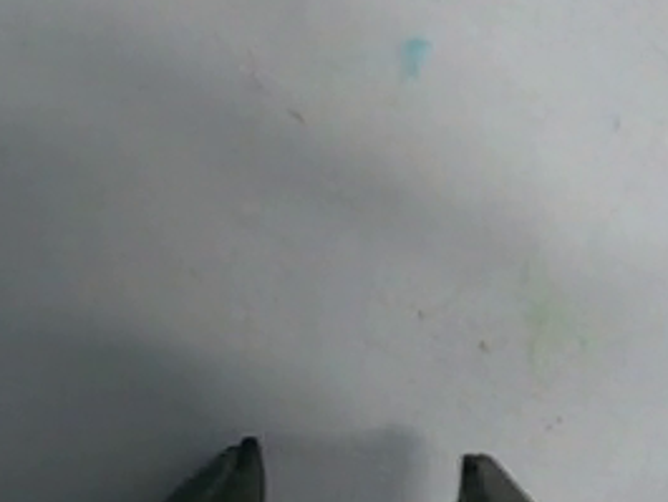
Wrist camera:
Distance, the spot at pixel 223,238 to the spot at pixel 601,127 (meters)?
approx. 0.077 meters
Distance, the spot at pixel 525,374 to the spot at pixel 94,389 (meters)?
approx. 0.082 meters
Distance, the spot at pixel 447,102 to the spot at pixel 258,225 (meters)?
approx. 0.039 meters
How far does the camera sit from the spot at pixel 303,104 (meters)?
approx. 0.148 meters
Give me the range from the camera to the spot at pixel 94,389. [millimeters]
approx. 138 millimeters
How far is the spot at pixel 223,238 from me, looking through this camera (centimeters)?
approx. 14.5 centimeters
